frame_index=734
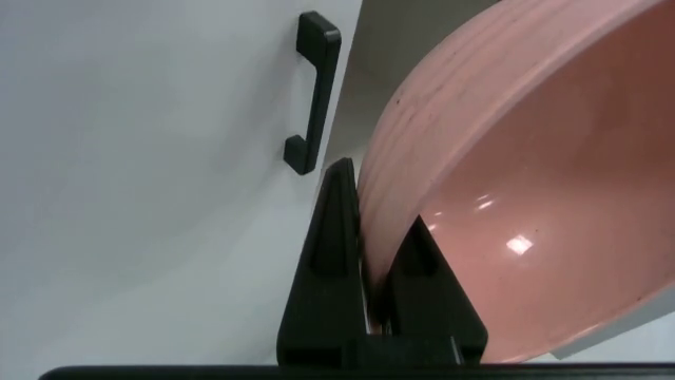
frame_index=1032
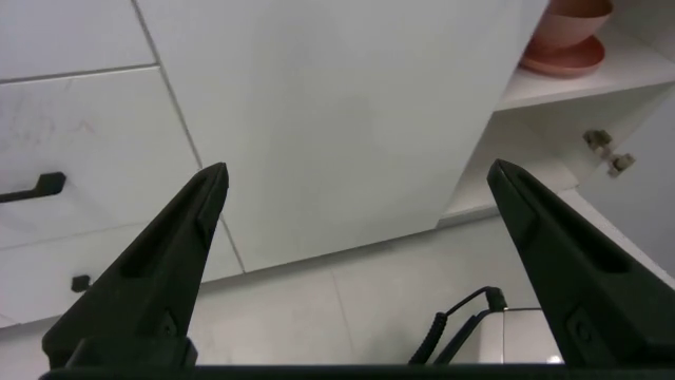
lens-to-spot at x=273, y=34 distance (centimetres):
24.8
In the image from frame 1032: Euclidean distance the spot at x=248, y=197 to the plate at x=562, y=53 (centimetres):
47.8
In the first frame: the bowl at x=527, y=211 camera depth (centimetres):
14.8
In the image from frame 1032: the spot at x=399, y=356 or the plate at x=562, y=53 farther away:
spot at x=399, y=356
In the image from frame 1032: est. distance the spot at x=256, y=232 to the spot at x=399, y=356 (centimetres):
35.6
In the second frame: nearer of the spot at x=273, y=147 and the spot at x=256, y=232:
spot at x=273, y=147
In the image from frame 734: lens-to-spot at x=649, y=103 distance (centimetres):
11.6
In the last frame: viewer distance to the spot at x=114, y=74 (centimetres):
24.0
